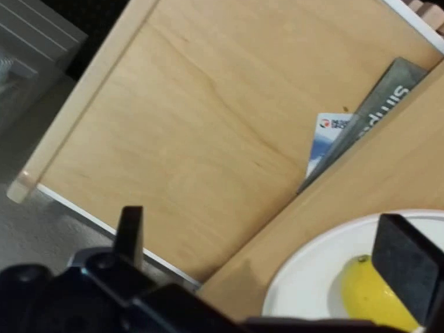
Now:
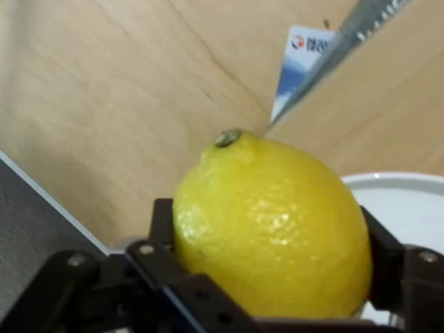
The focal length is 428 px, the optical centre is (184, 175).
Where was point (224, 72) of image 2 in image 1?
[269, 147]
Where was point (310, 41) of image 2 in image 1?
[333, 122]
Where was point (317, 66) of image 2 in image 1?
[340, 137]
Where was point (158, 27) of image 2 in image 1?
[215, 120]
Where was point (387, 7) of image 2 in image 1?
[390, 96]
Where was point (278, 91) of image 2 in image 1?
[311, 157]
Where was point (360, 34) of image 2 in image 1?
[371, 115]
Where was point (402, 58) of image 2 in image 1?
[405, 141]
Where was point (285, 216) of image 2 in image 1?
hidden
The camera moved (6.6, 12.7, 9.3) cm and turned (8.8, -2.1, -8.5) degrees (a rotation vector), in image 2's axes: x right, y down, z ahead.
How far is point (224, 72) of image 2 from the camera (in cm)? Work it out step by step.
Match in image 1: (269, 147)
Lens distortion: small
With the camera's turn undone = (269, 147) rotated by (-8.8, 2.1, 8.5) degrees = (284, 227)
Disparity in y = 227 − 72 = 155 px
Pixels from centre = 227 − 175 = 52 px
Depth = (focal length × move down − pixels from centre × move ahead) ÷ disparity = (428 × 12.7 − 52 × 9.3) ÷ 155 = (5435.6 − 483.6) ÷ 155 = 4952 ÷ 155 = 31.9 cm
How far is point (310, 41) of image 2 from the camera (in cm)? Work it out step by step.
Match in image 1: (333, 122)
Lens distortion: small
With the camera's turn undone = (333, 122) rotated by (-8.8, 2.1, 8.5) degrees = (352, 211)
Disparity in y = 211 − 41 = 170 px
Pixels from centre = 211 − 175 = 36 px
Depth = (focal length × move down − pixels from centre × move ahead) ÷ disparity = (428 × 12.7 − 36 × 9.3) ÷ 170 = (5435.6 − 334.8) ÷ 170 = 5100.8 ÷ 170 = 30.0 cm
